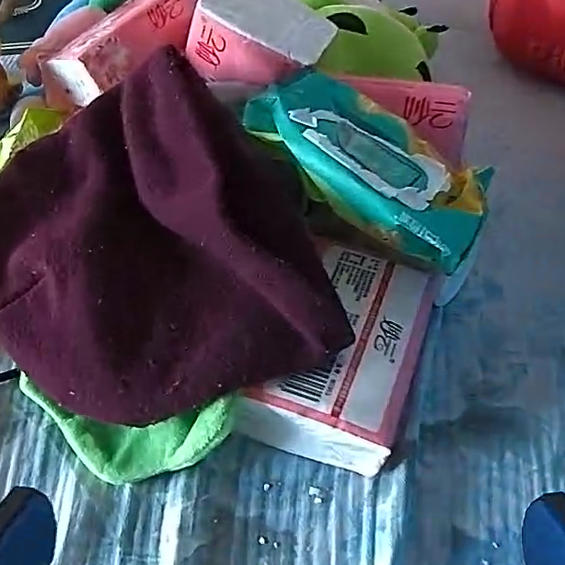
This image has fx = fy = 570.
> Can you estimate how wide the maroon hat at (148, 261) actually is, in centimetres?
The maroon hat at (148, 261): about 17.8 cm.
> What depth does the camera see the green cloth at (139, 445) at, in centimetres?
The camera is 30.2 cm from the green cloth at (139, 445).
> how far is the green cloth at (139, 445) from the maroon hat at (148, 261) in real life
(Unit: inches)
It's about 4.0 in.
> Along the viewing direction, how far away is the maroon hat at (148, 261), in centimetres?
Estimated at 28.6 cm.
